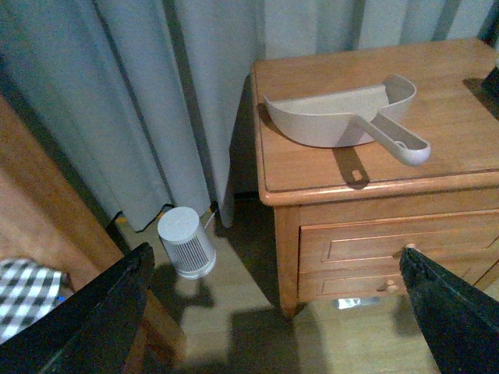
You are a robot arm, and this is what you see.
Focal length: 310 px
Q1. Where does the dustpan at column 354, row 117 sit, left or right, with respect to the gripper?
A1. Hmm, right.

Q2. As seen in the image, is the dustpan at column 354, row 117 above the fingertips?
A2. Yes.

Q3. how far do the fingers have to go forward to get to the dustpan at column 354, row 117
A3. 30.7 centimetres forward.

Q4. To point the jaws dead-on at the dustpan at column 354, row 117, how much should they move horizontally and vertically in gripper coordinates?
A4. Go 12.4 centimetres right and 4.5 centimetres down.

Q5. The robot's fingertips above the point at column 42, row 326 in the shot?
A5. Yes.

